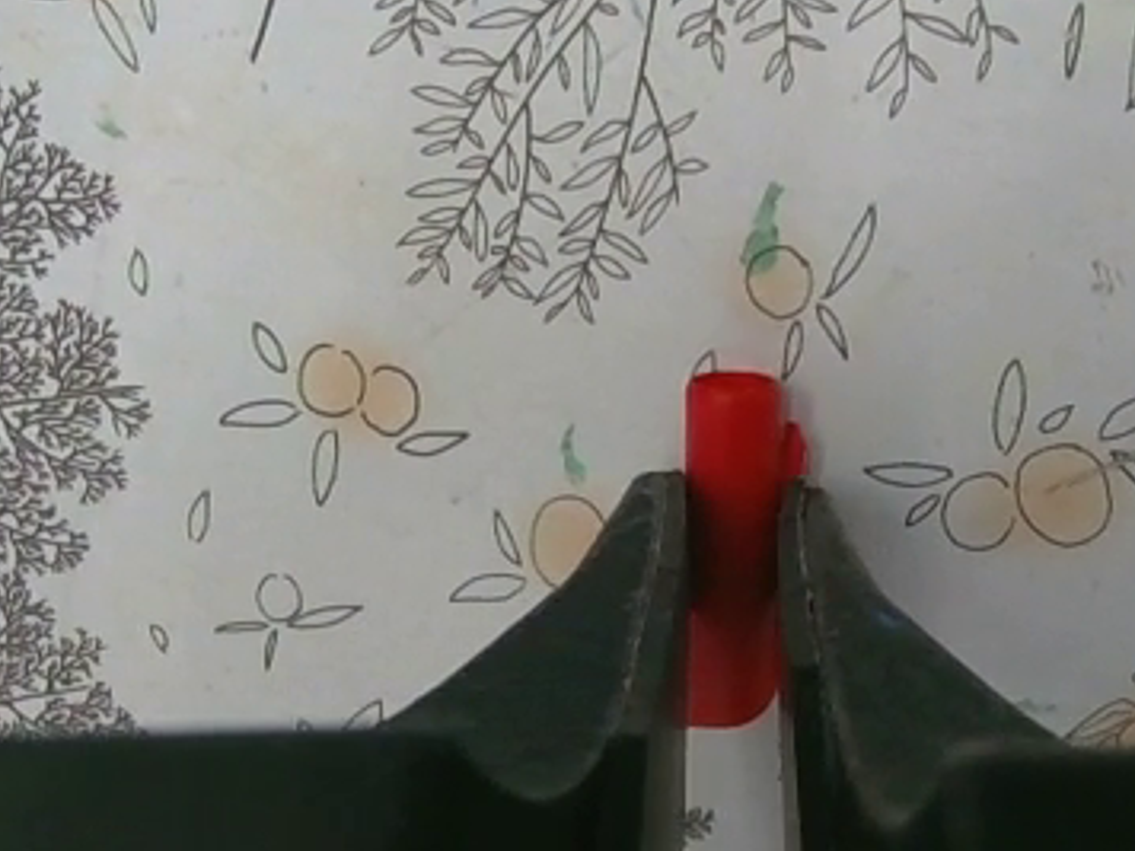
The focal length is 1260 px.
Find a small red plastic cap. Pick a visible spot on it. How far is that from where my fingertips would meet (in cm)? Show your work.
Where the fingertips would meet: pixel (738, 510), depth: about 14.9 cm
Small red plastic cap: pixel (744, 444), depth: about 14.4 cm
Ahead = object depth - fingertip depth = 14.4 - 14.9 = -0.5 cm
Right of the fingertips: about 0.1 cm
Down from the fingertips: about -0.8 cm
Straight-line distance = sqrt(ahead^2 + right^2 + down^2) = sqrt((-0.5)^2 + 0.1^2 + (-0.8)^2) = 0.9 cm
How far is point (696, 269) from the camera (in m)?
0.149
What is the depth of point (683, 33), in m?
0.143
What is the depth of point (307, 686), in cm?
16.9
